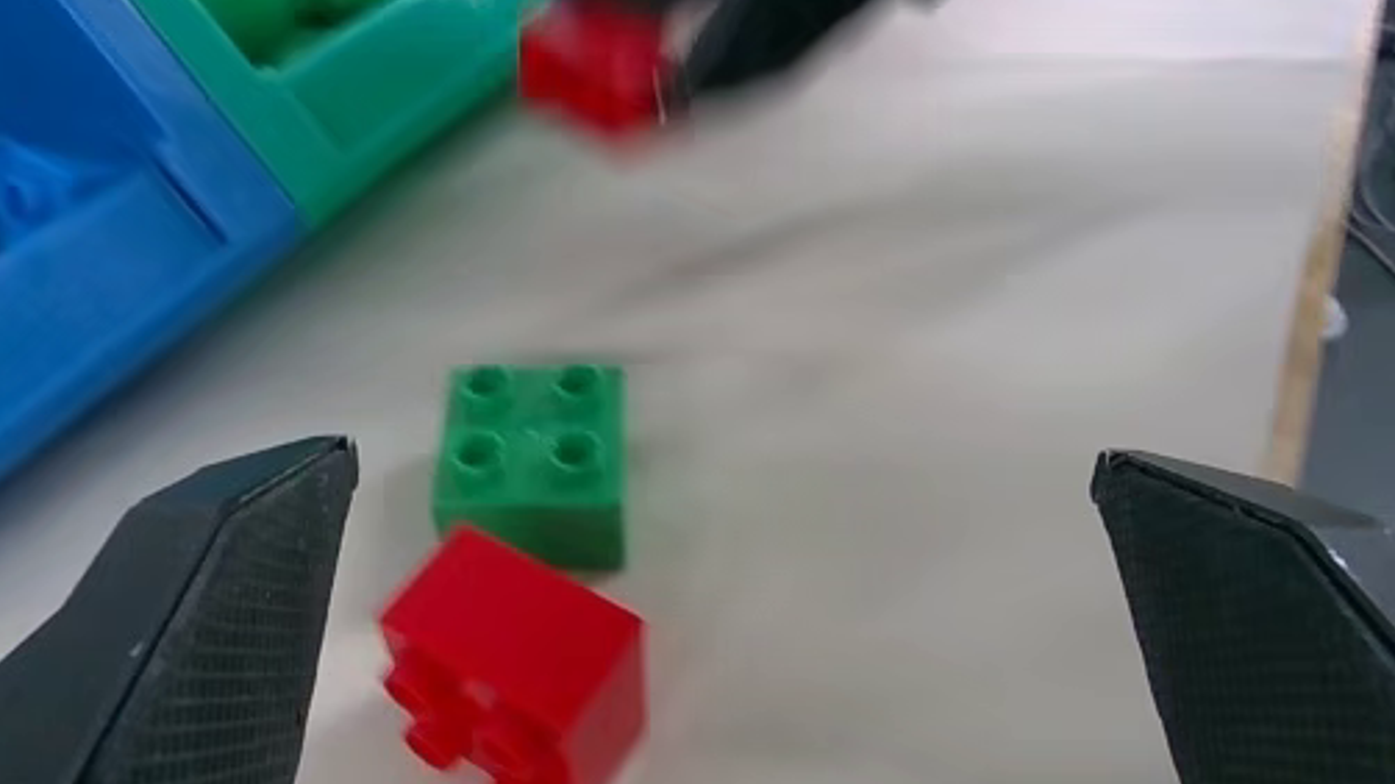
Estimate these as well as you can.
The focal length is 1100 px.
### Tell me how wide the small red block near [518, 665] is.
about 41 mm

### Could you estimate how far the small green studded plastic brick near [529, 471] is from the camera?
about 189 mm

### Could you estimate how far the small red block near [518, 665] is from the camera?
about 149 mm

